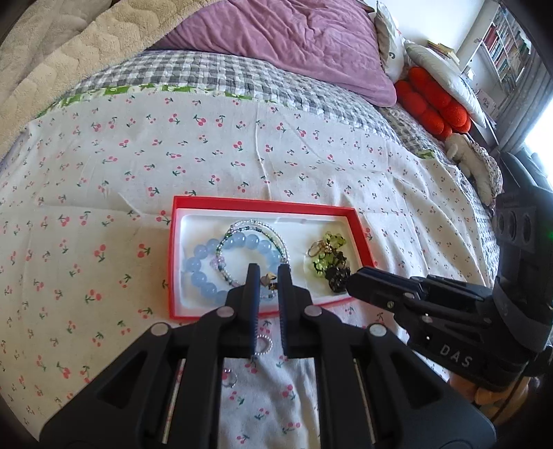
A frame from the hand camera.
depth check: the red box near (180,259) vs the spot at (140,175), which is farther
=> spot at (140,175)
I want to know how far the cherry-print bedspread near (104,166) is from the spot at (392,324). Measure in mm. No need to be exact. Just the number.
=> 373
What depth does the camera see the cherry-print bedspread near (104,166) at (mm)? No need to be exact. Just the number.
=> 180
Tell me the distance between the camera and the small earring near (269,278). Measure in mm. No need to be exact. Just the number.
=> 159
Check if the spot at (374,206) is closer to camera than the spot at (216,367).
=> no
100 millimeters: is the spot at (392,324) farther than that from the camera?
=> yes
